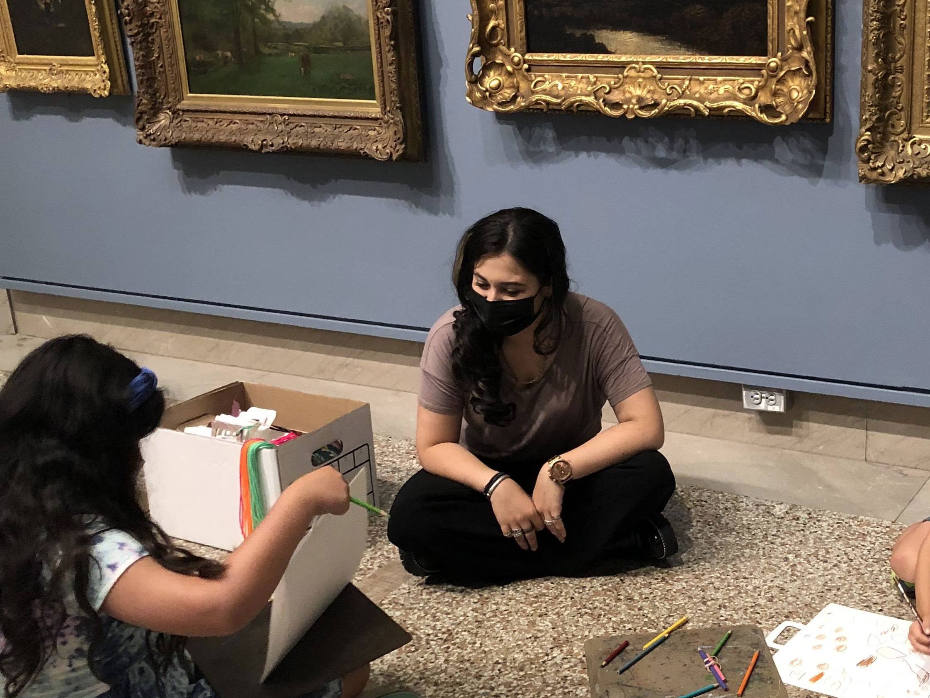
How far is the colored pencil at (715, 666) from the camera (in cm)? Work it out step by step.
Edge pixels: (703, 649), (723, 691)
Physical size across the line of sight ≈ 8.2 cm
Size in pixels = √((723 - 703)² + (691 - 649)²) = 47 px
Focal length ≈ 1090 px
Depth = focal length × physical size / size in pixels = 1090 × 8.2 / 47 = 190.2 cm
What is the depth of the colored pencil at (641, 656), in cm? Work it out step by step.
Edge pixels: (617, 673), (666, 636)
Physical size across the line of sight ≈ 11.2 cm
Size in pixels = √((666 - 617)² + (673 - 636)²) = 61 px
Depth = focal length × physical size / size in pixels = 1090 × 11.2 / 61 = 200.1 cm
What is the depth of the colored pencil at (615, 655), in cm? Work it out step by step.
Edge pixels: (600, 666), (628, 641)
Physical size across the line of sight ≈ 7.0 cm
Size in pixels = √((628 - 600)² + (666 - 641)²) = 38 px
Depth = focal length × physical size / size in pixels = 1090 × 7.0 / 38 = 200.8 cm
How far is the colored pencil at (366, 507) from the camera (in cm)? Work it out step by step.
Edge pixels: (349, 498), (388, 517)
Physical size across the line of sight ≈ 8.1 cm
Size in pixels = √((388 - 349)² + (517 - 498)²) = 43 px
Depth = focal length × physical size / size in pixels = 1090 × 8.1 / 43 = 205.3 cm
